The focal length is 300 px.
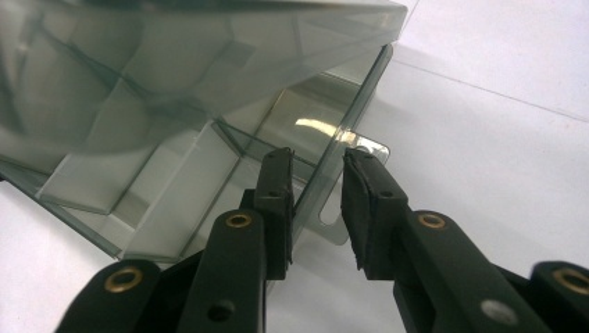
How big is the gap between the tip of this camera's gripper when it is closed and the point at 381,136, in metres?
0.058

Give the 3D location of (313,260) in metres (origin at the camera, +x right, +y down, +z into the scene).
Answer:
(0.009, 0.043, 0.139)

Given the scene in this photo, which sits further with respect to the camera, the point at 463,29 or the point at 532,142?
the point at 463,29

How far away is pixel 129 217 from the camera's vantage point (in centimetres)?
15.8

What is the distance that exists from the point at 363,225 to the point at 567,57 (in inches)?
6.24

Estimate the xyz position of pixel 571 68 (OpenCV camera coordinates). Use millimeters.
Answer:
(139, -49, 150)

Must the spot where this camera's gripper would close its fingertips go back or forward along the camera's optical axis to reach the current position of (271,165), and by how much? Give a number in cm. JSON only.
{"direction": "back", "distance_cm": 2.3}

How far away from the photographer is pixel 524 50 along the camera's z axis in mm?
157

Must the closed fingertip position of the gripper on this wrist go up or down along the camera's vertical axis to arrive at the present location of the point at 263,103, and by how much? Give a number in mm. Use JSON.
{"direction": "up", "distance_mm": 40}

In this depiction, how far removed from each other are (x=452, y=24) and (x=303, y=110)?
9.8cm

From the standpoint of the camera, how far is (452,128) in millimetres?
150

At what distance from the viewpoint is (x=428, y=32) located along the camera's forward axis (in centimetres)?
16.9

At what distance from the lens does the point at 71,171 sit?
0.129 metres

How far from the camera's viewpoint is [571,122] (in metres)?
0.142

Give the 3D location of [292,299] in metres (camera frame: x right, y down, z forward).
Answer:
(-0.001, 0.060, 0.135)

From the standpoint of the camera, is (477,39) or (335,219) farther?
(477,39)

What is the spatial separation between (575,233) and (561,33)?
10.4cm

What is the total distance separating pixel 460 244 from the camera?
60 mm

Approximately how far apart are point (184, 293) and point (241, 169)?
9.8 centimetres

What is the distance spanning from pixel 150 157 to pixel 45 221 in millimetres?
68

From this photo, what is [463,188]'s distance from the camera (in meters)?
0.140

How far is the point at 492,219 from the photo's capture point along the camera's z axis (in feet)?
0.439

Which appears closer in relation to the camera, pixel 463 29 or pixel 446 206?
pixel 446 206

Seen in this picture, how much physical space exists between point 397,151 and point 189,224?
0.349 feet

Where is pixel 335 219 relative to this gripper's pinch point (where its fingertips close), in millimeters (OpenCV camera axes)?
(11, 19, 30)
